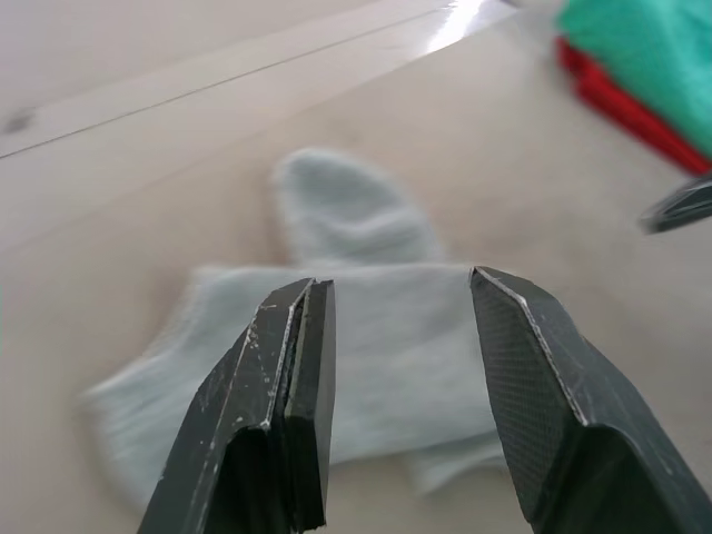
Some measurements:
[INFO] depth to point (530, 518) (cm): 6.8
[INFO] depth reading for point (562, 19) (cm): 38.0
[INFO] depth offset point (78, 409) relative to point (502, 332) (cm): 6.6
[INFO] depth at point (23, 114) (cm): 20.3
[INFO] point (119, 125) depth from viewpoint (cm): 21.6
